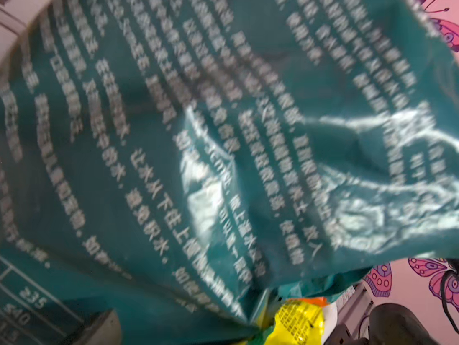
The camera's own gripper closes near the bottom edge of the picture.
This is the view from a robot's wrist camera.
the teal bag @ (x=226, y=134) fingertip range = 6.2 cm
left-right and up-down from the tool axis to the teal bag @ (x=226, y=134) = 0.8 cm to the left, 5.8 cm up
